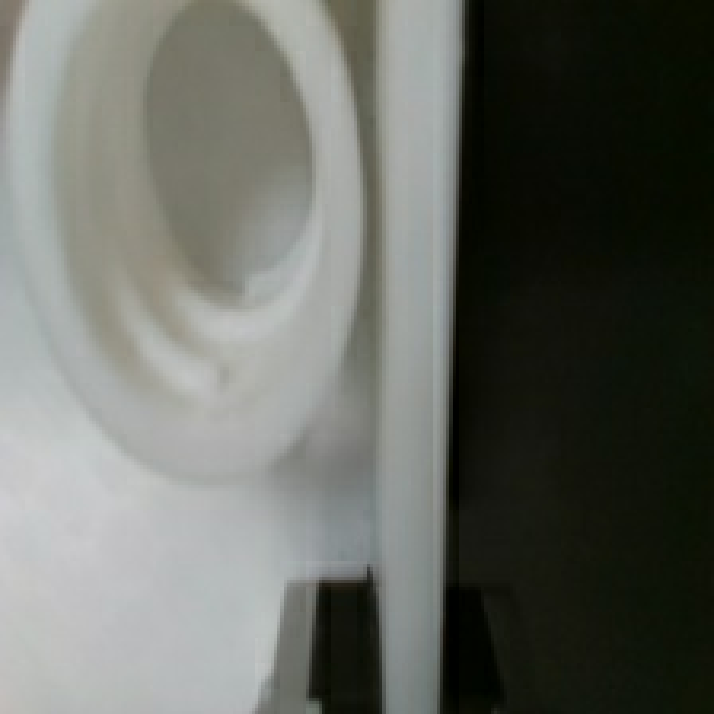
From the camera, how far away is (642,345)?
94 millimetres

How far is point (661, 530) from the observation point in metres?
0.102

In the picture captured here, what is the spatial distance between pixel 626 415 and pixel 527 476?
0.064ft

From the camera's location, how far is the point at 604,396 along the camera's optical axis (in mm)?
96

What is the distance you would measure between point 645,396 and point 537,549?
0.026 meters

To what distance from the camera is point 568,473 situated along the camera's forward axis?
99 mm

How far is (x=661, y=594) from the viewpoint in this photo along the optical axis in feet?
0.347

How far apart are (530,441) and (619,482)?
0.019 meters

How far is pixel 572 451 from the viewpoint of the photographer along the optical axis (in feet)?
0.321

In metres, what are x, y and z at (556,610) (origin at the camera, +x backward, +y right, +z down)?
(-0.105, 0.040, 0.030)

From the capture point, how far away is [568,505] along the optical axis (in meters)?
0.100

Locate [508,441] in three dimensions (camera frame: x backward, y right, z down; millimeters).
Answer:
(-97, 28, 10)

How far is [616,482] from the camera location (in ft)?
0.327

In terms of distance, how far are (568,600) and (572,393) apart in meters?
0.027

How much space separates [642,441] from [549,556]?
2.2cm

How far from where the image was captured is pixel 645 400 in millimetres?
96

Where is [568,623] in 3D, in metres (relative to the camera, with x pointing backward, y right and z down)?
(-0.106, 0.043, 0.032)

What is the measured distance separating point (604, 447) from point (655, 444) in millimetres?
10
